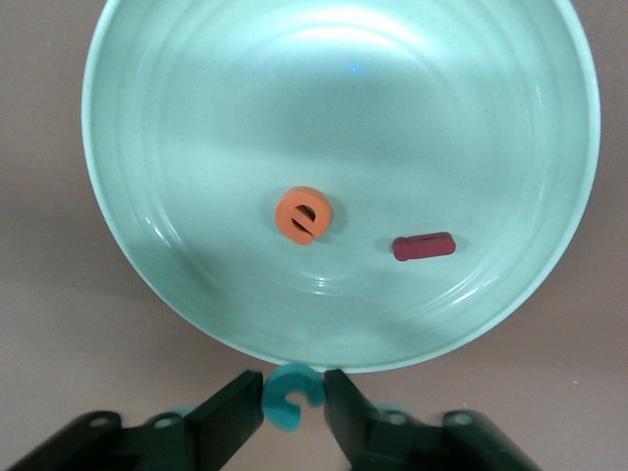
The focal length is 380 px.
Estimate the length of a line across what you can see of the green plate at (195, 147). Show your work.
Physical size ≈ 19.5 cm
Edges: (93, 186), (592, 186)
Size in the image = 592 − 93 = 499 px
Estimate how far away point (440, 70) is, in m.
0.145
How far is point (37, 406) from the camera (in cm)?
28.6
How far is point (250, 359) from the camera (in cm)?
23.8
